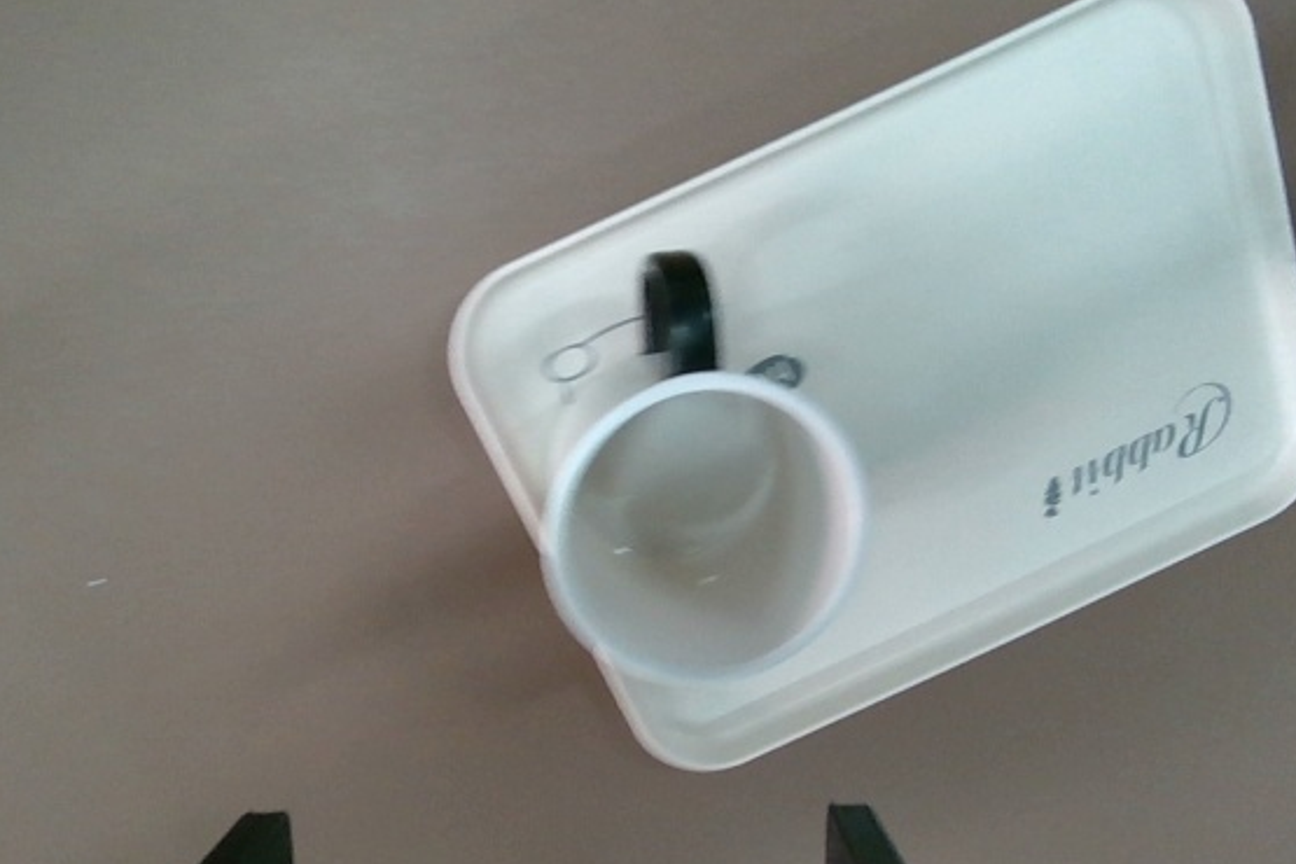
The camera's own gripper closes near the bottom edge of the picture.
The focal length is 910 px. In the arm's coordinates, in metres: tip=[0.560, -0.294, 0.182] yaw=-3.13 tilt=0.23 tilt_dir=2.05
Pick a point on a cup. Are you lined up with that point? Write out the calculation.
Cup: pixel (704, 505)
Where the gripper would land: (541, 508)
Offset right in the image ≈ 0.063 m
Offset up in the image ≈ -0.003 m
Image right, in the arm's axes = (cos(yaw), sin(yaw)) = (cos(-3.13), sin(-3.13)) = (-1.000, -0.012)
Image up, in the arm's axes = (-sin(yaw), cos(yaw)) = (0.012, -1.000)
Move = offset right × image right + offset up × image up = 0.063 × (-1.000, -0.012) + (-0.003) × (0.012, -1.000) = (-0.063, 0.002) m
Target = tip + move = (0.560, -0.294) + (-0.063, 0.002) = (0.497, -0.292) m
Distance to move = √((-0.063)² + 0.002²) = 0.063 m
Lined up (within 0.02 m)? 0.063 ≥ 0.02, so no
